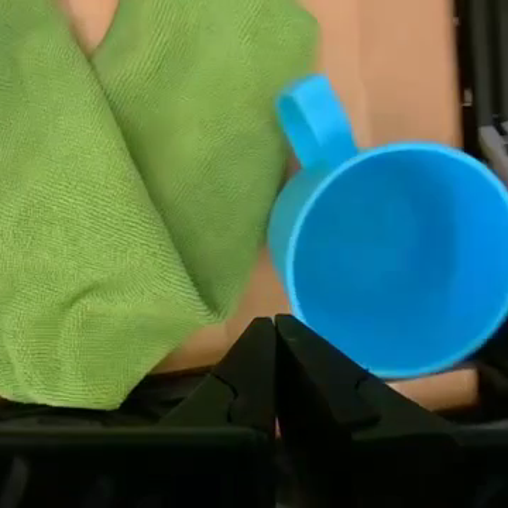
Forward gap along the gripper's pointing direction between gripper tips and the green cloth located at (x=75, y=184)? 11.9cm.
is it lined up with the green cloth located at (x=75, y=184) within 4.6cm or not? No.
